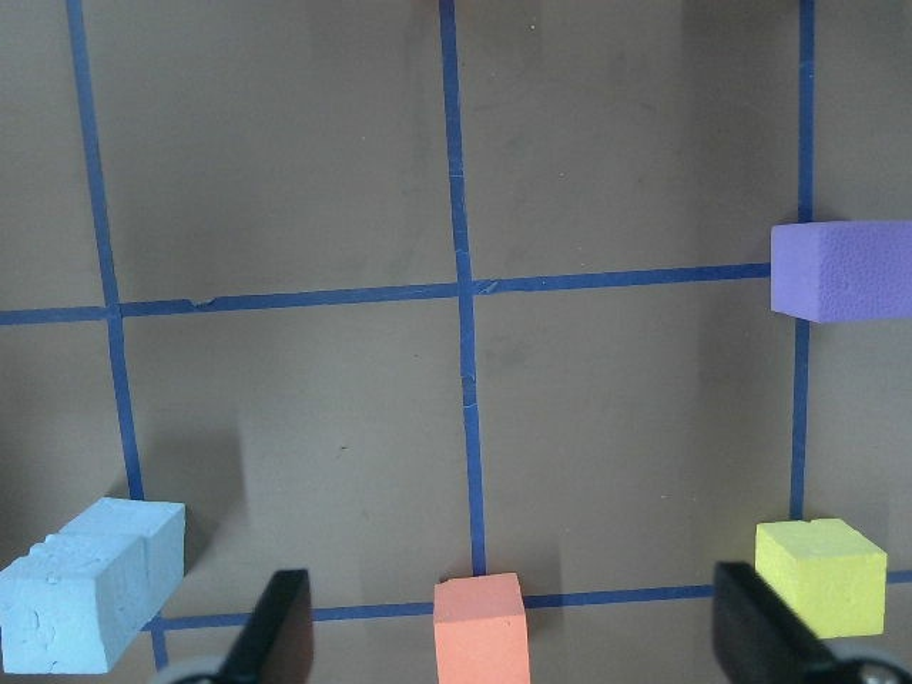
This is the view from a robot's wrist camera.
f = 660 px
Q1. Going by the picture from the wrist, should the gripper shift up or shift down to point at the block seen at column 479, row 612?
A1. down

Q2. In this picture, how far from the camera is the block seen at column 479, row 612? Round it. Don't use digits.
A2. forty-five centimetres

